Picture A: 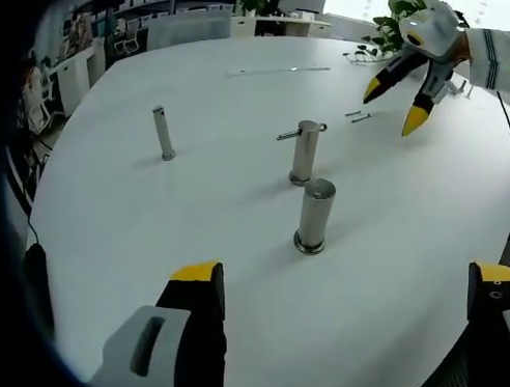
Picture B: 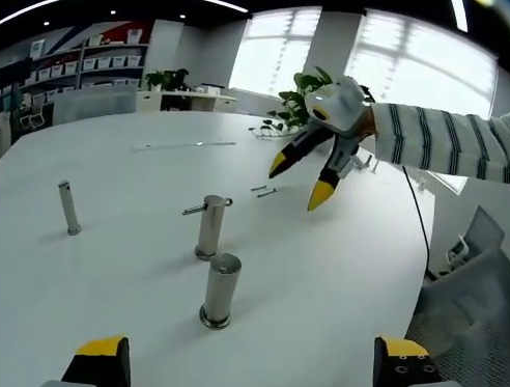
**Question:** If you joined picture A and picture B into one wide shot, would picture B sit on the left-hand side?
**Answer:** No

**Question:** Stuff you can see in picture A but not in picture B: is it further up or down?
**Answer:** Down

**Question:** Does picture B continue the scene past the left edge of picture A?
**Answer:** No

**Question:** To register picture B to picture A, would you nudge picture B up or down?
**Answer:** Up

